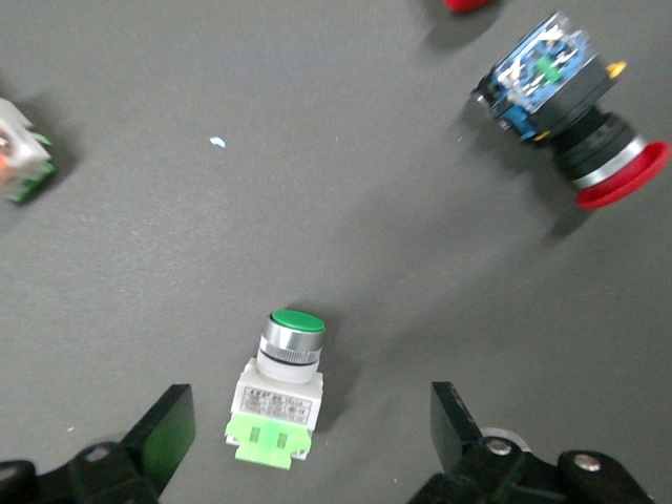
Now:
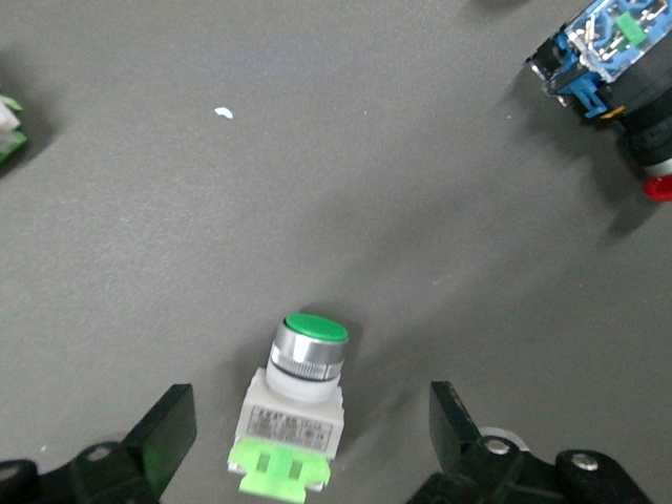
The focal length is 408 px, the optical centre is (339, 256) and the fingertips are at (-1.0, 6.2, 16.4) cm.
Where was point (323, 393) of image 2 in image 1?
[304, 376]
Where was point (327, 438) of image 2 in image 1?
[307, 413]
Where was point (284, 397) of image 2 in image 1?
[271, 379]
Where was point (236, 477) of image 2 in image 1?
[233, 448]
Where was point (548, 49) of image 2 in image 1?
[485, 85]
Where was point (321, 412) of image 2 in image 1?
[303, 391]
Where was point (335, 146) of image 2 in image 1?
[312, 168]
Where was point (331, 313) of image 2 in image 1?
[312, 309]
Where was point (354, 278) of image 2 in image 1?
[331, 279]
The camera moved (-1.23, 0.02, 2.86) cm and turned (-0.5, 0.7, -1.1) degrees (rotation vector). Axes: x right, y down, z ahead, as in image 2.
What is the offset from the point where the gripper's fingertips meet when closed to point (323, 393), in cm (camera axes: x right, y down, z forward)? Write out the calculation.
Same point in image 1: (304, 376)
Lens distortion: small
Without the rotation = (304, 376) rotated by (0.5, -0.7, 1.1) degrees = (297, 372)
Disparity in x = 297 - 323 = -26 px
Pixels from centre = 297 - 339 = -42 px
Depth = (focal length × move right - pixels from centre × move ahead) / disparity = (408 × (-1.23) - (-42) × 2.86) / (-26) = (-501.84 - (-120.12)) / (-26) = -381.72 / (-26) = 14.7 cm
Right of the camera = (x - centre x) × depth / focal length = (323 - 339) × 14.7 / 408 = -0.6 cm
Down from the camera = (y - centre y) × depth / focal length = (393 - 256) × 14.7 / 408 = 4.9 cm
Offset = (right, down, depth) - fingertips = (-0.6, 4.9, 14.7) - (-1.0, 6.2, 16.4) = (0.4, -1.3, -1.7) cm
Between the fingers? maybe
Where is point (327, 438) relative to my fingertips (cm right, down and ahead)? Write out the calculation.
Same point in image 1: (307, 413)
Lens distortion: small
Without the rotation = (307, 413) rotated by (0.5, -0.7, 1.1) degrees = (299, 408)
Disparity in y = 408 - 438 = -30 px
Pixels from centre = 408 - 256 = 152 px
Depth = (focal length × move down - pixels from centre × move ahead) / disparity = (408 × 0.02 - 152 × 2.86) / (-30) = (8.16 - 434.72) / (-30) = -426.56 / (-30) = 14.2 cm
Right of the camera = (x - centre x) × depth / focal length = (327 - 339) × 14.2 / 408 = -0.4 cm
Down from the camera = (y - centre y) × depth / focal length = (438 - 256) × 14.2 / 408 = 6.3 cm
Offset = (right, down, depth) - fingertips = (-0.4, 6.3, 14.2) - (-1.0, 6.2, 16.4) = (0.6, 0.1, -2.2) cm
Between the fingers? yes
